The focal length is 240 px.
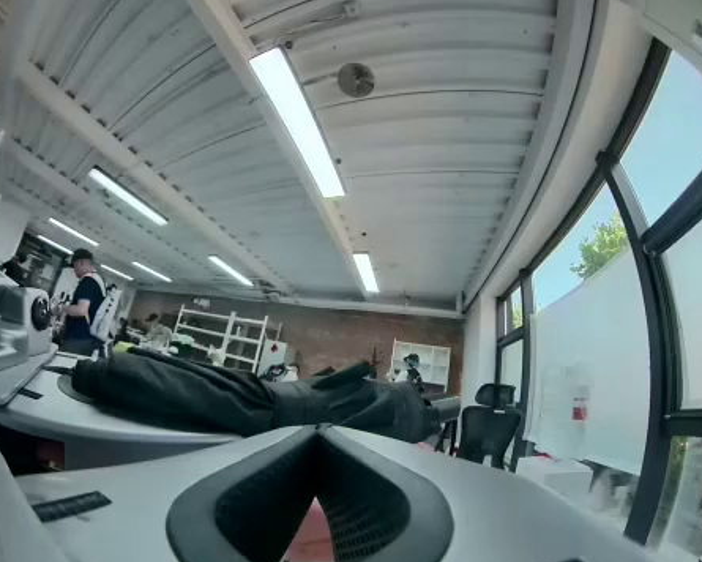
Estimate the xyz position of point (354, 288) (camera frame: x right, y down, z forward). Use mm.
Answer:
(58, 123, 4194)

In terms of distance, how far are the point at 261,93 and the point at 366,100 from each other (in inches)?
27.85

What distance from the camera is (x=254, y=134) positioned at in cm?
172.6

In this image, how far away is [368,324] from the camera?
412.3cm

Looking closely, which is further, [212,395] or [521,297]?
[521,297]

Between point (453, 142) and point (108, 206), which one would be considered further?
point (108, 206)

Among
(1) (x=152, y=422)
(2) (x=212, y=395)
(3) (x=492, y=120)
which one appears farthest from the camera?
(3) (x=492, y=120)

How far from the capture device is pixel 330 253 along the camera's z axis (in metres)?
3.301

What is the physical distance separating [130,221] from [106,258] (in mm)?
1567

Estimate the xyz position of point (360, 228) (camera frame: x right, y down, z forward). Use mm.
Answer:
(119, -638, 2875)

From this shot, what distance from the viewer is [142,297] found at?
12.263 ft

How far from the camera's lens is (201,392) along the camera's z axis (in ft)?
0.293

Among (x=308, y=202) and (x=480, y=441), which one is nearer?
(x=480, y=441)

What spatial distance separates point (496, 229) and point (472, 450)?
7.153 ft

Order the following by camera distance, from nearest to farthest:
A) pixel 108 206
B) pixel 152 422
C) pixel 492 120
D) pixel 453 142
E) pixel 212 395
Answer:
pixel 152 422 < pixel 212 395 < pixel 492 120 < pixel 453 142 < pixel 108 206

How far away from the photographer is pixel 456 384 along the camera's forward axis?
3671 millimetres

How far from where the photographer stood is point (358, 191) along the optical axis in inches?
92.19

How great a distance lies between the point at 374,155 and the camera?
1911 millimetres

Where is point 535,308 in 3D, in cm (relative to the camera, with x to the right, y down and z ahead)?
(197.2, 25.8, 226.0)

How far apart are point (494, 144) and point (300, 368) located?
12.745 feet

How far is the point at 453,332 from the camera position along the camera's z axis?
4.000 metres

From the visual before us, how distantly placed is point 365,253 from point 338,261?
81.4cm

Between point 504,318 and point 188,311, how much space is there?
5.139 meters
